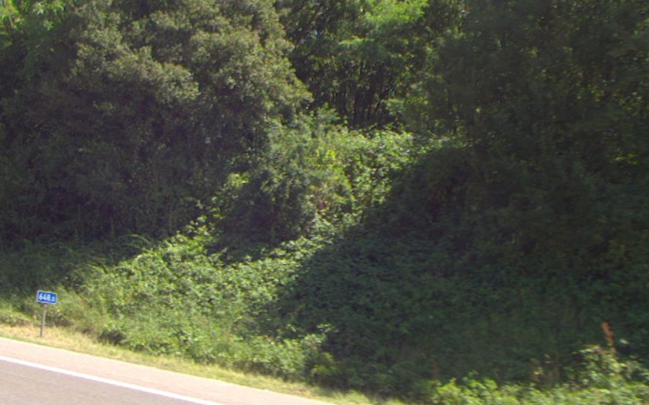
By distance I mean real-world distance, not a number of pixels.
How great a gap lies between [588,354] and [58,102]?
15.6 m

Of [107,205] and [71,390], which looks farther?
[107,205]

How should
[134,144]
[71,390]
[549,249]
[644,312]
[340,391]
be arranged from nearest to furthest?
[71,390]
[340,391]
[644,312]
[549,249]
[134,144]

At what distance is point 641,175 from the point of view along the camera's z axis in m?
17.5

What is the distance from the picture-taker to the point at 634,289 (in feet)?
53.6

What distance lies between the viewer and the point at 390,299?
17.0 m

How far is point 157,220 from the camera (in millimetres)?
22333

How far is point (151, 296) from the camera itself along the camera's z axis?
61.8 ft

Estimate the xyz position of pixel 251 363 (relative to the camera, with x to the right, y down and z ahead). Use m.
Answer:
(-1.52, 3.24, 15.35)

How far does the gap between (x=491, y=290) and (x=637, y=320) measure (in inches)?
115

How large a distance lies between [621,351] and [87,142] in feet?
49.0

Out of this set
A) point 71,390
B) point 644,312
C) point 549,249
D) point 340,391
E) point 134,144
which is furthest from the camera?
point 134,144

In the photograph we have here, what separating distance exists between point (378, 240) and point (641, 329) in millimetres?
6600

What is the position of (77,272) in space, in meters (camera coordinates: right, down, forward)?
(-6.94, 1.84, 20.11)

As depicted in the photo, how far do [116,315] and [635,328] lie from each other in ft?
38.9

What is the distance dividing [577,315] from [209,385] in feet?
27.1

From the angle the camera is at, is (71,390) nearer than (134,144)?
Yes

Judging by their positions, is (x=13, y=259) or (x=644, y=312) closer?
(x=644, y=312)

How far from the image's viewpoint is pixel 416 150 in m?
18.9

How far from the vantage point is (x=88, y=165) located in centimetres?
2272

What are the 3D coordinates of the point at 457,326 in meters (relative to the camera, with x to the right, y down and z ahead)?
(2.77, 2.57, 16.47)

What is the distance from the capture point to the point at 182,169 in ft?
74.8

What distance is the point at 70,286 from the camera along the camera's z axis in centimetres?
2022
